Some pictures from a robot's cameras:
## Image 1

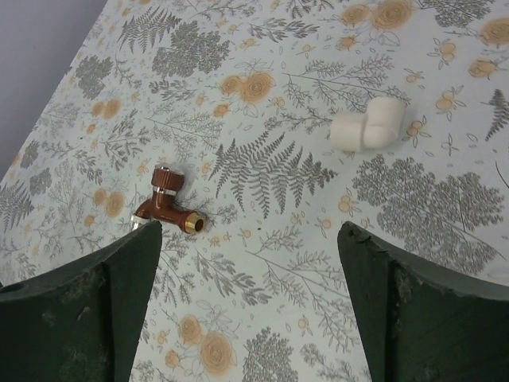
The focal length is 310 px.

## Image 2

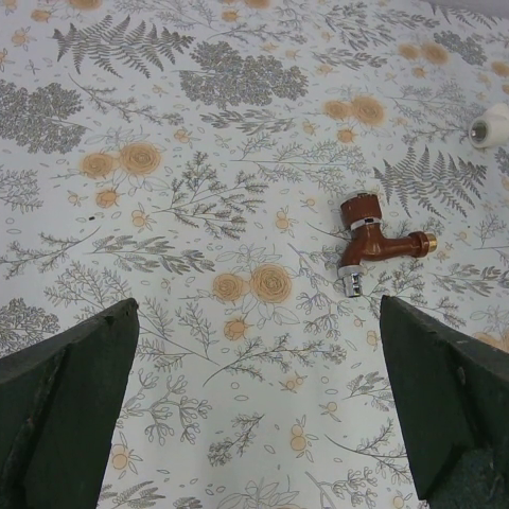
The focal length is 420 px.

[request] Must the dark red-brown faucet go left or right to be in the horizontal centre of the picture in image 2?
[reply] left
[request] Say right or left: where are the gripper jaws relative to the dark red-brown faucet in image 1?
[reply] right
